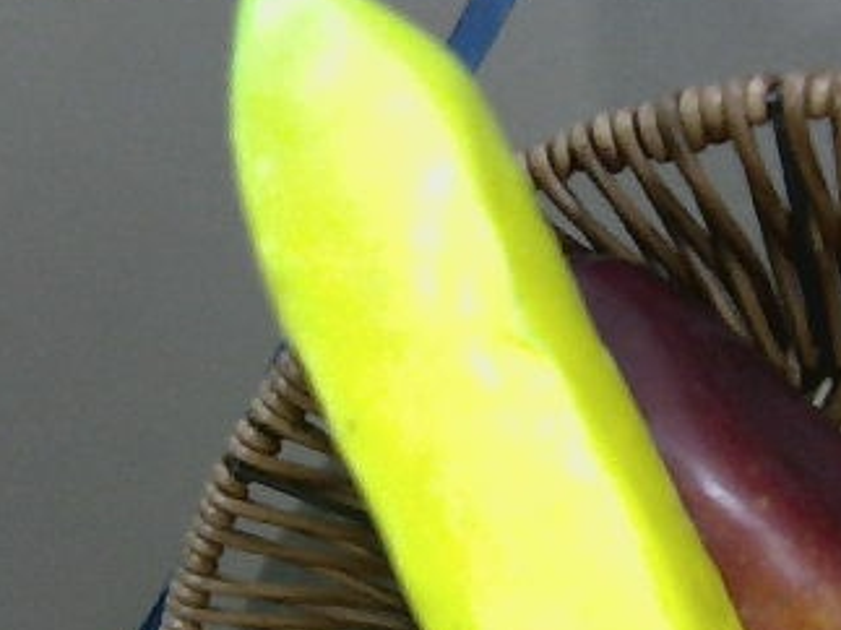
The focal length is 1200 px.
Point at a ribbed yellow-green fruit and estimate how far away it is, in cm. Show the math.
Position in the image: (579, 623)
Opposite edges: (383, 536), (653, 448)
Apparent span = √((653 - 383)² + (536 - 448)²) = 284 px
Actual span ≈ 3.1 cm
Distance from the camera = focal length × actual span / apparent span = 1200 × 3.1 / 284 = 13.1 cm
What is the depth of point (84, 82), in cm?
29.2
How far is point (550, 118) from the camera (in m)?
0.23
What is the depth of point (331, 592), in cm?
22.4
